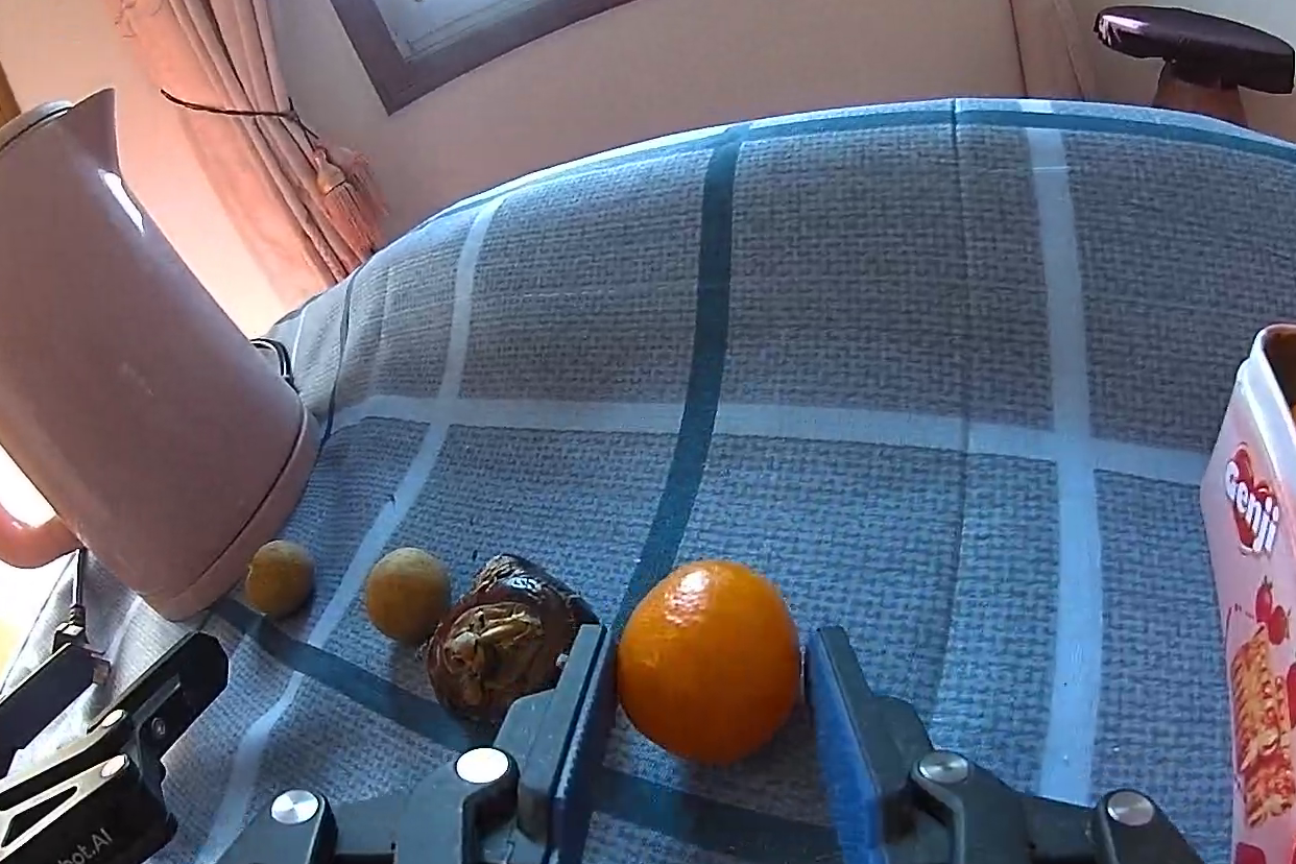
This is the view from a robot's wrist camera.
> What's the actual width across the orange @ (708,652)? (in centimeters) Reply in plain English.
The real width of the orange @ (708,652) is roughly 3.3 centimeters.
